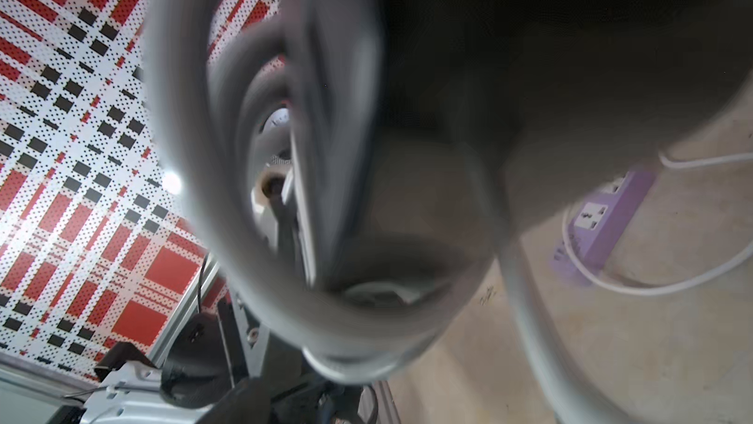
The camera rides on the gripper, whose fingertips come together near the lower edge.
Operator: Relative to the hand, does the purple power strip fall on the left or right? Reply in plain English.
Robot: Should be right.
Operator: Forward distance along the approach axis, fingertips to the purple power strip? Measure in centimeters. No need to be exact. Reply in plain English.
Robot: The purple power strip is 29 cm ahead.
